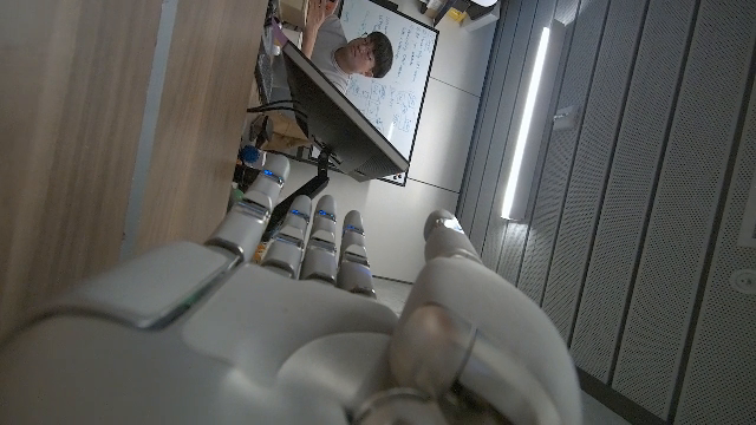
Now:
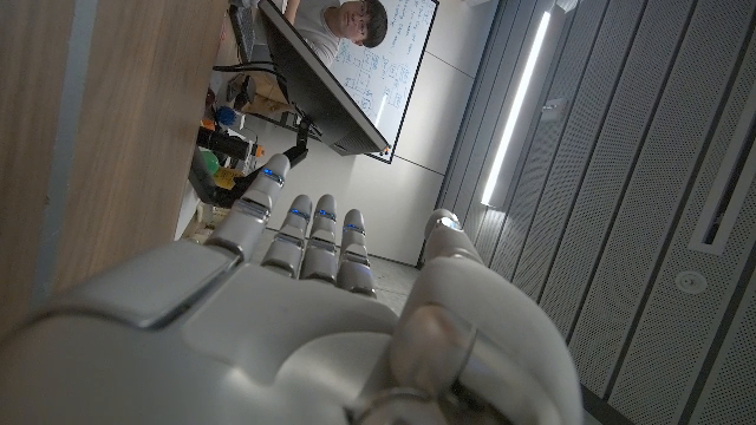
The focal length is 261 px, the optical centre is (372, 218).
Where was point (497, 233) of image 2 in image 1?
[522, 246]
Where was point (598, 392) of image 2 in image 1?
[660, 414]
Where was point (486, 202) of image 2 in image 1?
[506, 216]
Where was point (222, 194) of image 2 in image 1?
hidden
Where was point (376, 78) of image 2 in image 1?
[384, 106]
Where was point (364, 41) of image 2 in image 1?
[373, 70]
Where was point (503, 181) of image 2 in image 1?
[521, 192]
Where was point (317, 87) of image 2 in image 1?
[338, 118]
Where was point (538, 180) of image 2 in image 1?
[558, 188]
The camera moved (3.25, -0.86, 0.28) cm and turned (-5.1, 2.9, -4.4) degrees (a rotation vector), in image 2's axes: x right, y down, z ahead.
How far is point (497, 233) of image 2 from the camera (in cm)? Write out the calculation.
Match in image 1: (522, 246)
Lens distortion: small
With the camera's turn undone = (522, 246) rotated by (5.1, -2.9, 4.4) degrees = (502, 233)
Disparity in x = 502 - 497 = 5 px, too small to triangulate
Estimated depth ≈ 176.9 cm
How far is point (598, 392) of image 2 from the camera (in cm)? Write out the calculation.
Match in image 1: (660, 414)
Lens distortion: small, but non-square pixels can throw off triangulation
Estimated depth ≈ 109.3 cm
